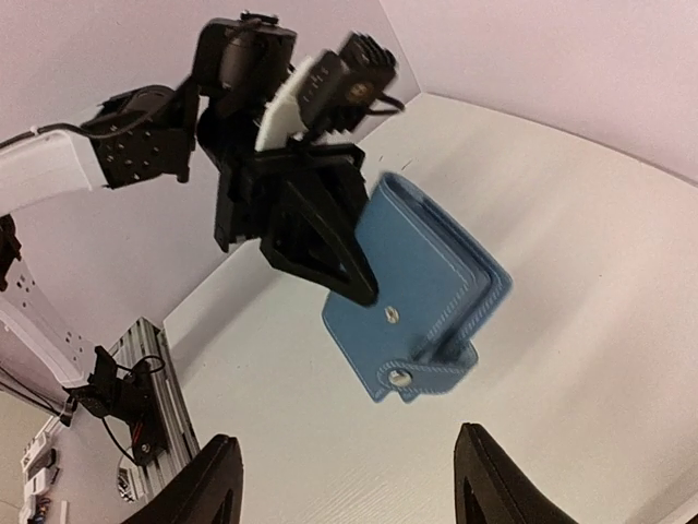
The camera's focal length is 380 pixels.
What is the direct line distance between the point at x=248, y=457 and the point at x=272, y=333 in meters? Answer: Roughly 0.178 m.
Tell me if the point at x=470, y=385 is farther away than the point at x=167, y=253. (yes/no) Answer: No.
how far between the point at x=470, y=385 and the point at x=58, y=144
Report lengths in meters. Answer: Roughly 0.421 m.
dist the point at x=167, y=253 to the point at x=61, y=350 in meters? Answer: Roughly 0.297 m.
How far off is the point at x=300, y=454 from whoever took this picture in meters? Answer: Roughly 0.387 m.
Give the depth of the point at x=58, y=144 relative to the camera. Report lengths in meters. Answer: Roughly 0.213 m.
